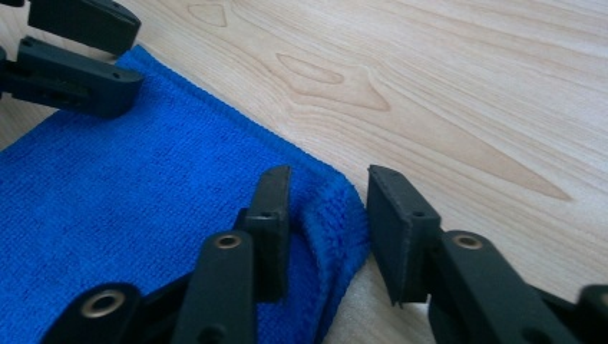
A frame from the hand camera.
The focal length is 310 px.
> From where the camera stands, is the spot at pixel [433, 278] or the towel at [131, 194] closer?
spot at pixel [433, 278]
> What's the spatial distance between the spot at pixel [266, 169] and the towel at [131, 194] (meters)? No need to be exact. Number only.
0.04
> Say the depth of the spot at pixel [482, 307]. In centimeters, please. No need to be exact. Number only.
5
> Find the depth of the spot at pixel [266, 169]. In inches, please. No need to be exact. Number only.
4
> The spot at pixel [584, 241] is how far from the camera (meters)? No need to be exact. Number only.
0.10
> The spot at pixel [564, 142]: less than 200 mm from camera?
Yes.
